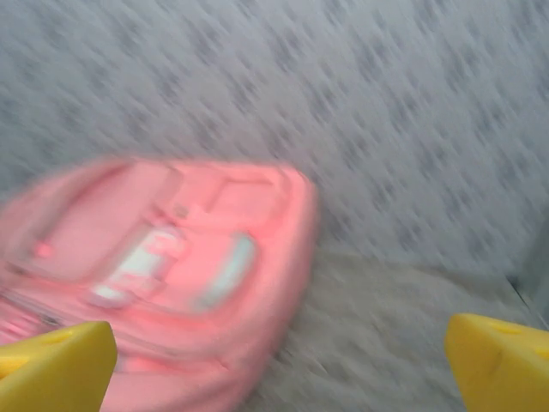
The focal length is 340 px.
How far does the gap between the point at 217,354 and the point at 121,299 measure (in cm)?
12.2

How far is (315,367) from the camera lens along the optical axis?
360mm

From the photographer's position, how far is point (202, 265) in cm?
35.5

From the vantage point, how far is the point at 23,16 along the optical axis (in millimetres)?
493

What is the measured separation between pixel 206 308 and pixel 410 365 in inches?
9.41

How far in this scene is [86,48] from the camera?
499mm

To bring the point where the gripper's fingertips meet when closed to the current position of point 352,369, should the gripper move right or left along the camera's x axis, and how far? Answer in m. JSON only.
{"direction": "right", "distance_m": 0.082}

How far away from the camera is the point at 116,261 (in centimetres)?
38.0

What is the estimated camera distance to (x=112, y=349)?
94 millimetres

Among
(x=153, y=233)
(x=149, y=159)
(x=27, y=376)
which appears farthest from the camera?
(x=149, y=159)

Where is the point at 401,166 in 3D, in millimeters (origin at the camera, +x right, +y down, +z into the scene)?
(192, -61, 509)

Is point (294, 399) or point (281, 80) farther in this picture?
point (281, 80)

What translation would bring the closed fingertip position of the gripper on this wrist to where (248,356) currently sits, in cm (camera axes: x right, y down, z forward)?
(-2.5, 9.9, 20.5)

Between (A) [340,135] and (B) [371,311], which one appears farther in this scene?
(A) [340,135]

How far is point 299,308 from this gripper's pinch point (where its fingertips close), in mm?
359

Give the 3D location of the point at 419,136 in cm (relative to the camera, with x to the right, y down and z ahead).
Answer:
(21.0, -10.1, 48.6)

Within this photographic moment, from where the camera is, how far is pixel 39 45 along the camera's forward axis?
50.7 centimetres

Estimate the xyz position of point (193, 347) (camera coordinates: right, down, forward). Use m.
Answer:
(-0.070, 0.120, 0.284)

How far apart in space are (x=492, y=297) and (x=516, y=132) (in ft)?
0.783

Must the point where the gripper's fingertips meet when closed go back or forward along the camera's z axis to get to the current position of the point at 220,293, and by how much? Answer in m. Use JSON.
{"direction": "forward", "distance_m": 0.229}

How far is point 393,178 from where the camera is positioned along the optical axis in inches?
20.44

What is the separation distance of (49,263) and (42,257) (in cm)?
1.3

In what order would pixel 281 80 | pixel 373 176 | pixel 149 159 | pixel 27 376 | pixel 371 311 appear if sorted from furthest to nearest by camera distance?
pixel 149 159 → pixel 373 176 → pixel 281 80 → pixel 371 311 → pixel 27 376

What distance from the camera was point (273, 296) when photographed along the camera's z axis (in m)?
0.326

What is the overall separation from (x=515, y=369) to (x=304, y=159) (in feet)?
1.542

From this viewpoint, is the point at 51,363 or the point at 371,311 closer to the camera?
the point at 51,363

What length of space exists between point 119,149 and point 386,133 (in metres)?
0.433
